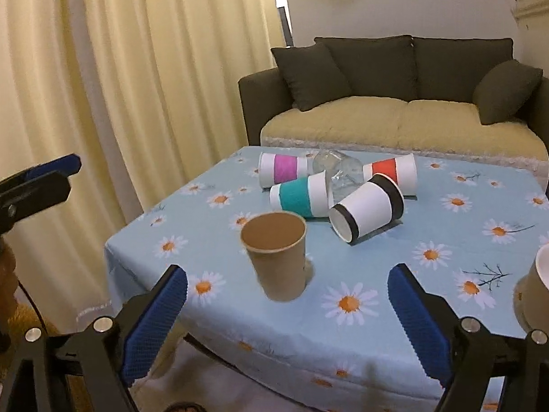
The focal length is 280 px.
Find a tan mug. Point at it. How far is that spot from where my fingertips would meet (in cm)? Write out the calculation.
Where the fingertips would meet: pixel (287, 271), depth ≈ 12.9 cm
Tan mug: pixel (272, 238), depth ≈ 31.3 cm
Forward = object depth − fingertip depth = 31.3 − 12.9 = 18.4 cm
Right of the fingertips ≈ -1.6 cm
Down from the fingertips ≈ 1.3 cm
Total distance = √(forward² + right² + down²) = √(18.4² + (-1.6)² + 1.3²) = 18.5 cm
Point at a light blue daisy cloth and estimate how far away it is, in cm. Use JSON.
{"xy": [334, 350], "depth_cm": 23.9}
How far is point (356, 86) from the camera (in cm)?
130.5
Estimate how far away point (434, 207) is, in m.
0.411
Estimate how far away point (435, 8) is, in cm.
105.5
